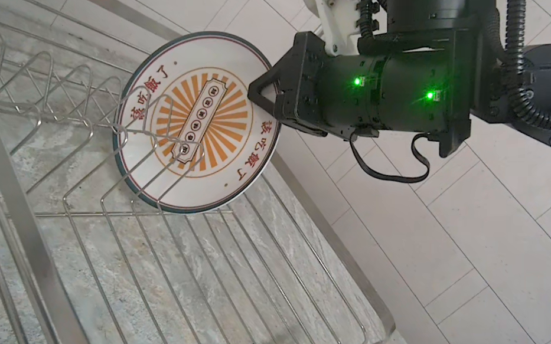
> Find the distance between the plate near [194, 129] and the camera. I need it in centimeters.
41.7
> Estimate how far from the lens point [417, 125] is. I need it in centimeters.
27.7
> Compute the norm of the vector from point [253, 108] to the plate near [194, 129]. I need it in centimeters.
6.4
> What's the z-distance of point [179, 8] from the camera? I need it in centimeters.
66.6
> Which has more distance from the camera: point [323, 79] or point [195, 160]?
point [195, 160]
> What is the depth value of point [253, 108]? I need it in centimeters.
40.4
